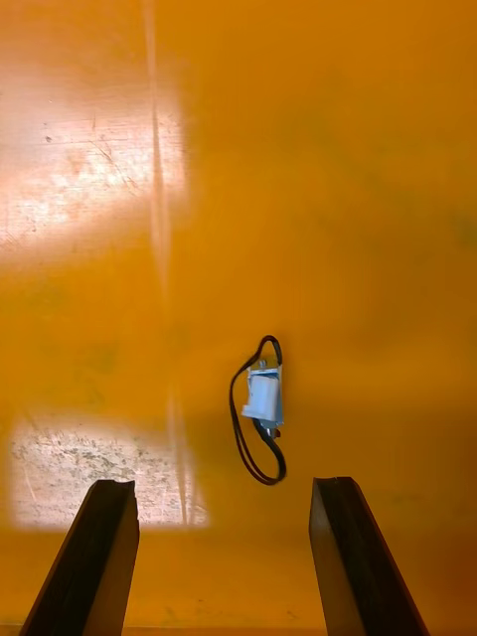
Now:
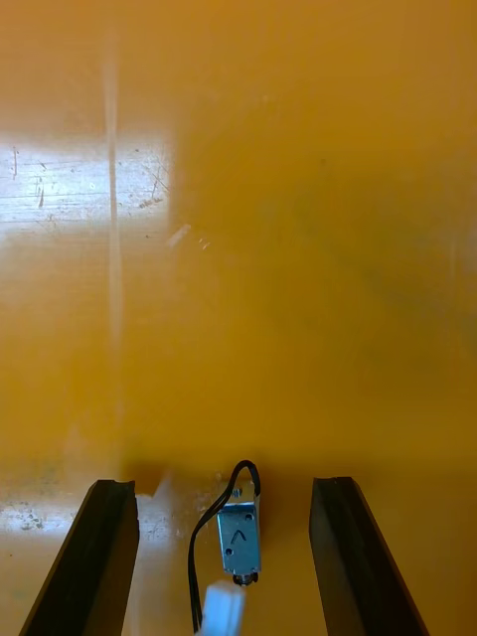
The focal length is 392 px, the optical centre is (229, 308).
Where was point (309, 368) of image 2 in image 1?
[322, 258]
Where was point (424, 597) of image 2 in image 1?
[417, 451]
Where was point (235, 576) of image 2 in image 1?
[262, 429]
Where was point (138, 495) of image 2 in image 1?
[180, 371]
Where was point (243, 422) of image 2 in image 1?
[267, 306]
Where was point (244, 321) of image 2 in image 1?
[267, 218]
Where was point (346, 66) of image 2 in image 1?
out of view
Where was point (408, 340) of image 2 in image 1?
[407, 231]
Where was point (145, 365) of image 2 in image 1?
[184, 259]
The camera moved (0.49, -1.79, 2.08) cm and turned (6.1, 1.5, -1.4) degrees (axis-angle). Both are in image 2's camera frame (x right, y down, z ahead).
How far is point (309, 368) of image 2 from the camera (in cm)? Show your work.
Same point in image 1: (322, 258)
Lens distortion: small
Without the rotation = (322, 258) rotated by (-6.1, -1.5, 1.4) degrees = (311, 302)
Shift in y = 302 − 368 = -66 px
Pixels from centre = 302 − 308 = -6 px
Depth = (focal length × move down − pixels from centre × move ahead) / shift = (392 × (-1.79) − (-6) × 2.08) / (-66) = (-701.68 − (-12.48)) / (-66) = -689.2 / (-66) = 10.4 cm
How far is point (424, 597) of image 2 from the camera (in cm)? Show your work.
Same point in image 1: (417, 451)
Lens distortion: too large to triangulate
Depth ≈ 11.5 cm
